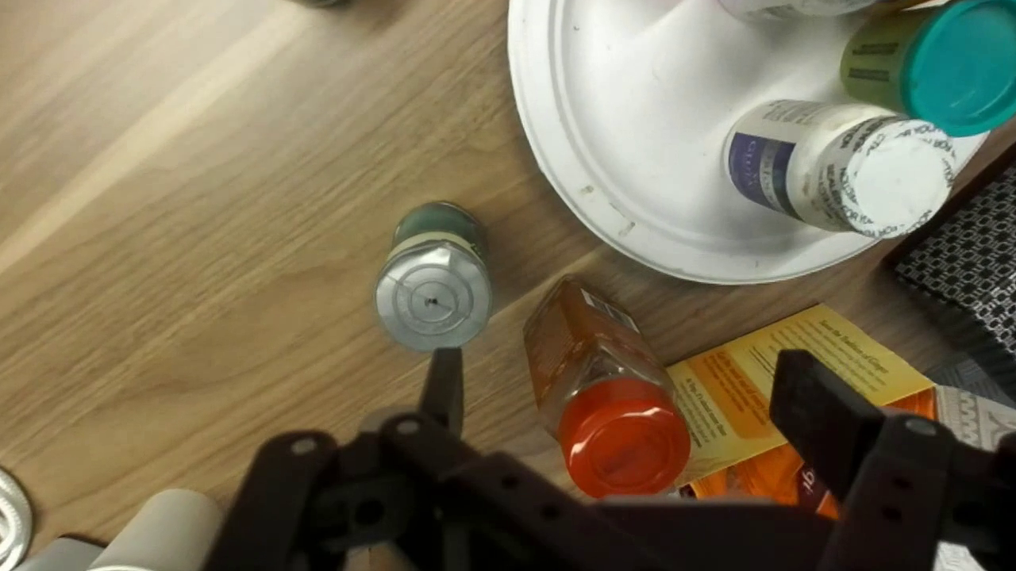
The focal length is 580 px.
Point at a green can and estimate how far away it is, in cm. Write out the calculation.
Location: (433, 289)
Edge pixels: (377, 283), (486, 269)
Apparent size = √((486 − 377)² + (283 − 269)²) = 110 px
Actual size ≈ 4.1 cm
Depth = focal length × actual size / apparent size = 580 × 4.1 / 110 = 21.6 cm
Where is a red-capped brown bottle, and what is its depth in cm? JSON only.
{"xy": [601, 385], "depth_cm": 20.4}
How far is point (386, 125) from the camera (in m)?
0.26
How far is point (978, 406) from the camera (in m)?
0.22
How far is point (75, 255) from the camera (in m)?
0.27
